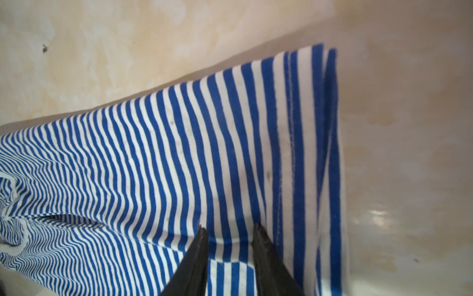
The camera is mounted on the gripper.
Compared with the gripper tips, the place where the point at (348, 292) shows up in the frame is lower.
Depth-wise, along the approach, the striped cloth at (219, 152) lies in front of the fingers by 2 cm.
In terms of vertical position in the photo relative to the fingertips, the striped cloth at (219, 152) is further up.
